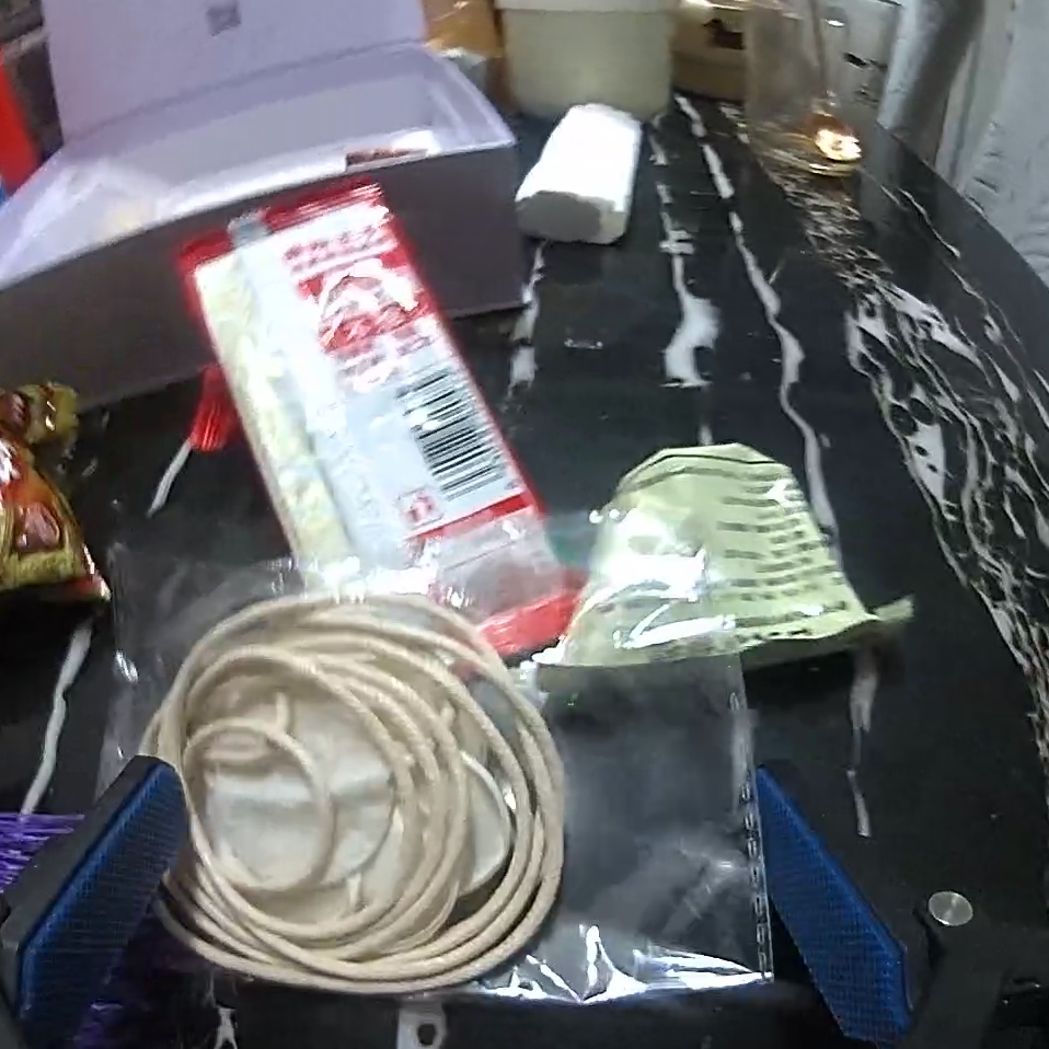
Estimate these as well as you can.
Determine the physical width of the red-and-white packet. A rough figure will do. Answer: Approximately 51 mm.
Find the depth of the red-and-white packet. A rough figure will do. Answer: Approximately 143 mm.
